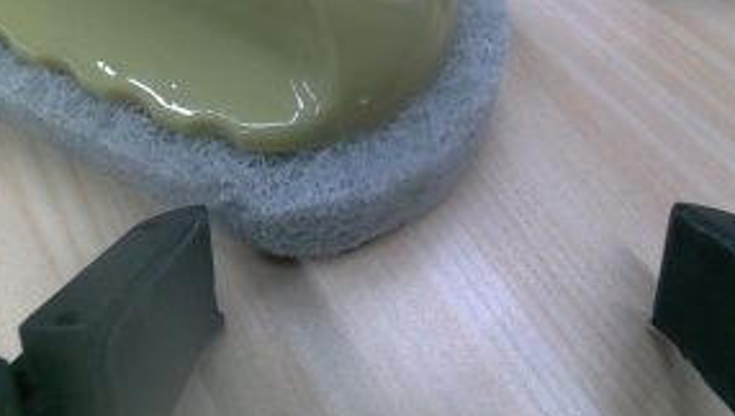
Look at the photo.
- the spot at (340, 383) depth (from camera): 10 centimetres
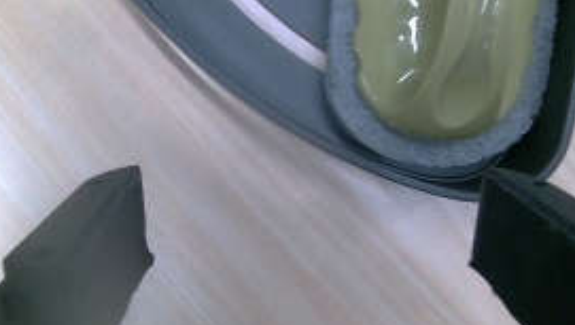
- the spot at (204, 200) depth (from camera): 20 centimetres
